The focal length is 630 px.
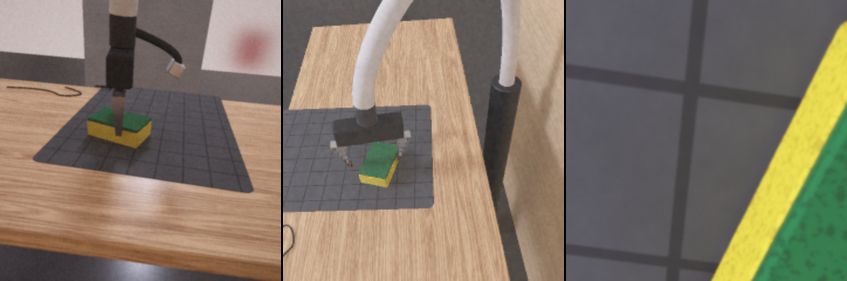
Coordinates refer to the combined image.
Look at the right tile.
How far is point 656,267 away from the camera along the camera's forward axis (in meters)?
0.147

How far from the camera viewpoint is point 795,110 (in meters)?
0.126

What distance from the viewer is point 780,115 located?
0.417 feet

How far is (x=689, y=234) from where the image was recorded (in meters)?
0.142
